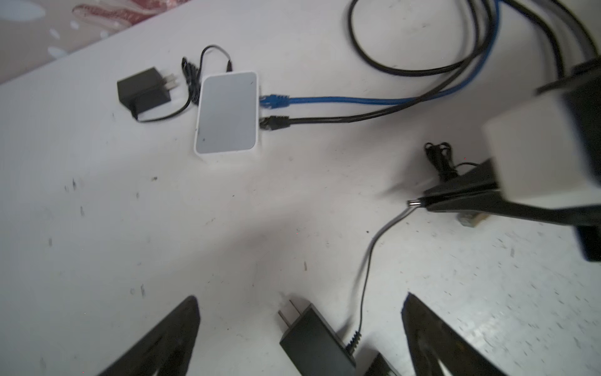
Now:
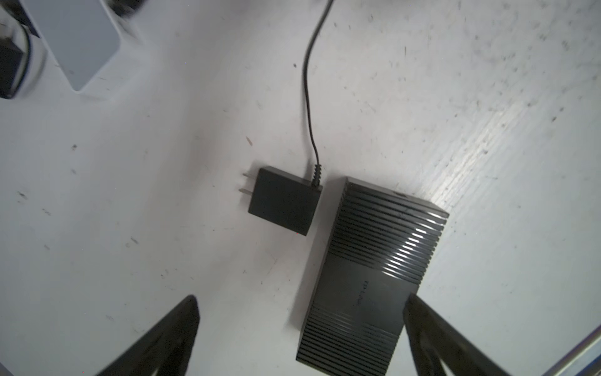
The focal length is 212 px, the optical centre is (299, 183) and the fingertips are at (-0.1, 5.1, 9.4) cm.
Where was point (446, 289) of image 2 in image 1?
out of view
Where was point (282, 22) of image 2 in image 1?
[370, 199]
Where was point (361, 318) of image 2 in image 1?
out of view
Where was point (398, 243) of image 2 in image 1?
out of view
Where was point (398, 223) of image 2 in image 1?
out of view
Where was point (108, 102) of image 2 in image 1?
[208, 168]
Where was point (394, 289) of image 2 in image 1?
out of view
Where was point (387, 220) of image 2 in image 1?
out of view
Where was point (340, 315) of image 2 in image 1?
out of view
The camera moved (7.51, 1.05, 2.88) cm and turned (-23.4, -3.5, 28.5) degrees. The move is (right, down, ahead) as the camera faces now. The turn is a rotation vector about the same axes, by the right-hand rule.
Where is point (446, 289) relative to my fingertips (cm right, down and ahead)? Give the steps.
Match in image 1: out of view, so can't triangulate
Depth by eye ≈ 16.6 cm
Right of the camera ≈ 11.6 cm
Down from the camera ≈ 7.8 cm
Offset = (right, down, depth) - fingertips = (11.6, 7.8, 16.6) - (-0.1, 5.1, 9.4) = (11.7, 2.7, 7.2) cm
If I closed now, would that point be between the fingertips? no
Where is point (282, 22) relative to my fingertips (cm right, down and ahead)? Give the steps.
Match in image 1: (370, 199)
Lens distortion: small
Corrected for the turn = (370, 199) rotated by (23.4, 3.5, -28.5) degrees = (368, 68)
Shift in x = 368 - 282 = 86 px
Pixels from centre = 368 - 299 = 69 px
Depth = (focal length * move right - pixels from centre * move ahead) / shift = (212 * 7.51 - 69 * 2.88) / 86 = (1592.12 - 198.72) / 86 = 1393.4 / 86 = 16.2 cm
Right of the camera ≈ -1.3 cm
Down from the camera ≈ -11.5 cm
Offset = (right, down, depth) - fingertips = (-1.3, -11.5, 16.2) - (-0.1, 5.1, 9.4) = (-1.2, -16.6, 6.8) cm
If I closed now, would that point be between the fingertips? no
